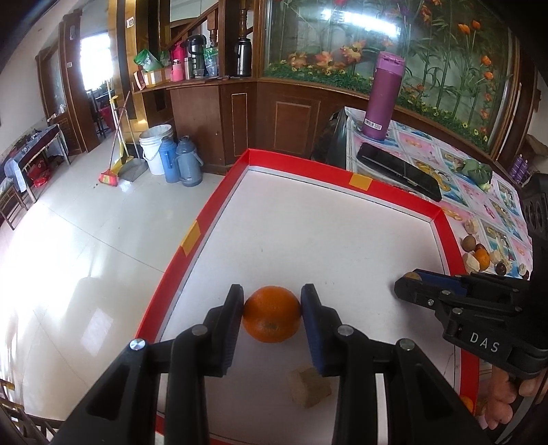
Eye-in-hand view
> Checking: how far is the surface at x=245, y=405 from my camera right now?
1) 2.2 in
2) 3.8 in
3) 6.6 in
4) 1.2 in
2
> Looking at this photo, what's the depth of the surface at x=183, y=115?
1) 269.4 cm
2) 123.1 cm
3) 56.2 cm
2
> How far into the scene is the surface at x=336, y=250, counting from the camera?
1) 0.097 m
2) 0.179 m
2
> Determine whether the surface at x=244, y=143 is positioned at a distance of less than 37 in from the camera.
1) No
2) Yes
1
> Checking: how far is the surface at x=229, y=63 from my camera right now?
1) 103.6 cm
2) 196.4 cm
1
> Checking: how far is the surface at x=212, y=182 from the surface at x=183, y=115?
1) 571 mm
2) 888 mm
1
